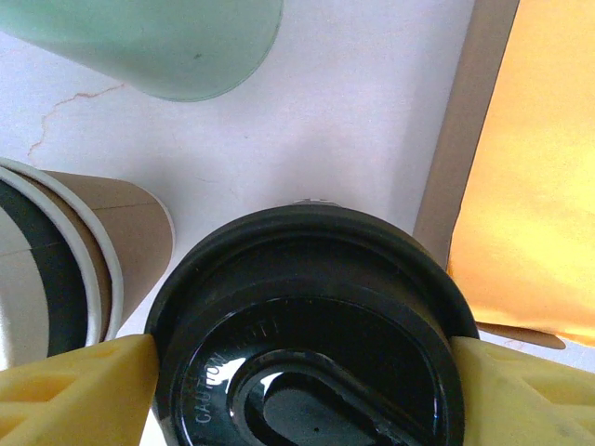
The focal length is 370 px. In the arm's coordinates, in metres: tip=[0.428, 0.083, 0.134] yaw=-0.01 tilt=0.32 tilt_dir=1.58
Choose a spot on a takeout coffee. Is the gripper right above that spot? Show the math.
Takeout coffee: pixel (307, 307)
Where the gripper would land: (301, 353)
Offset right in the picture ≈ 0.001 m
Offset up in the picture ≈ 0.016 m
Picture right, in the arm's axes = (cos(yaw), sin(yaw)) = (cos(-0.01), sin(-0.01)) = (1.000, -0.010)
Picture up, in the arm's axes = (-sin(yaw), cos(yaw)) = (0.010, 1.000)
Move = offset right × picture right + offset up × picture up = 0.001 × (1.000, -0.010) + 0.016 × (0.010, 1.000) = (0.001, 0.016) m
Target = tip + move = (0.428, 0.083) + (0.001, 0.016) = (0.429, 0.099) m
Distance to move = √(0.001² + 0.016²) = 0.016 m
Lined up (within 0.02 m)? 0.016 < 0.02, so yes
